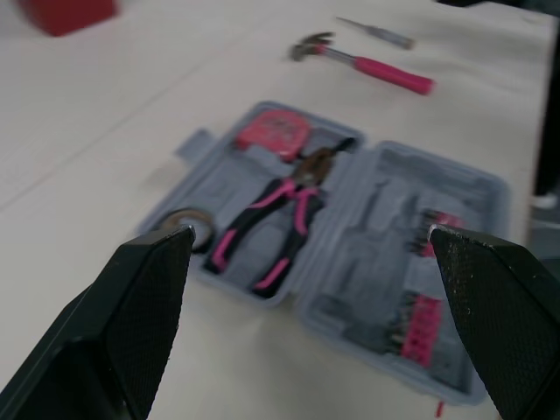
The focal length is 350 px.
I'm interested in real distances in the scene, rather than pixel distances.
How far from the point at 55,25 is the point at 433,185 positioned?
1.638ft

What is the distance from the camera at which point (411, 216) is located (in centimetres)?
28.5

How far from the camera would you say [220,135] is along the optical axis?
0.349 metres

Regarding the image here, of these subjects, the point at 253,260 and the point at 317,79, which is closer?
the point at 253,260

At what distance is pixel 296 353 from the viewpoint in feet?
0.728

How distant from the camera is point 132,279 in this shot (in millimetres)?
65

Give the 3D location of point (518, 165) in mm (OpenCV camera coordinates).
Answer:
(241, -46, 346)

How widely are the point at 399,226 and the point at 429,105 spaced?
0.649 ft

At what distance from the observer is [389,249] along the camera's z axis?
26.8cm

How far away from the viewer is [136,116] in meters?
0.363

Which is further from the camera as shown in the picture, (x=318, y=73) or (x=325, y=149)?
(x=318, y=73)

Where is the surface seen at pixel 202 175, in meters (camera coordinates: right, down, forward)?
(-0.066, -0.030, 0.295)

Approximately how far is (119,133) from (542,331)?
1.204ft

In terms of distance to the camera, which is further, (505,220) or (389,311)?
(505,220)

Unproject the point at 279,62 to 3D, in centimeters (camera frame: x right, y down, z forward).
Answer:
(-0.1, -19.0, 44.1)

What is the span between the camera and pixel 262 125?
331 millimetres

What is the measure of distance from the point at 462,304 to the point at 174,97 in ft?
1.231

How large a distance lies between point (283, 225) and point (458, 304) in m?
0.193

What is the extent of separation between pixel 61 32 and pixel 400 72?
44.2cm

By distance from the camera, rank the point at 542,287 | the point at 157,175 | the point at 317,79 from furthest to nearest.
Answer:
the point at 317,79, the point at 157,175, the point at 542,287

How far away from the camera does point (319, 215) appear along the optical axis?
0.900 ft

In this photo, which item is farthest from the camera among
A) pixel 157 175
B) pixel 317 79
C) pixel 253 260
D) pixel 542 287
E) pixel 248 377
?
pixel 317 79

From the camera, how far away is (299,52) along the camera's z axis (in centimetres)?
43.9
